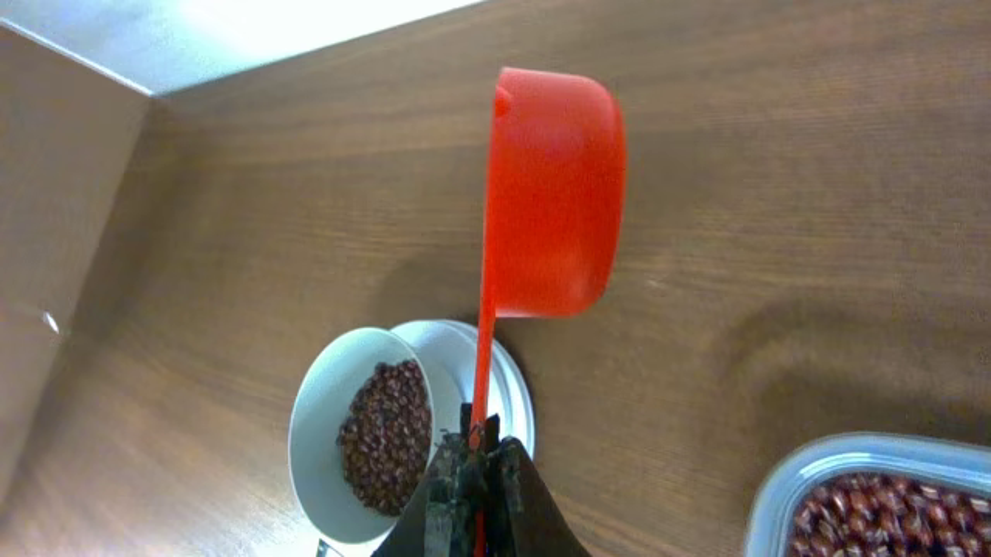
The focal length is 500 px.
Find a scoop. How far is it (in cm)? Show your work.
Position in the image: (559, 146)
Edges: (483, 257), (610, 266)
Span in the image = sqrt((610 - 483)^2 + (266 - 257)^2) = 127 px
Real span ≈ 2.8 cm
Depth = focal length * real span / span in the image = 500 * 2.8 / 127 = 11.0 cm
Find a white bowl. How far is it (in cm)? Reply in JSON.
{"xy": [346, 520], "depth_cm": 29.2}
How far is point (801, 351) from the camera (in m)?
0.251
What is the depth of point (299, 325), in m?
0.482
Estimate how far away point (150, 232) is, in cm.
73.8
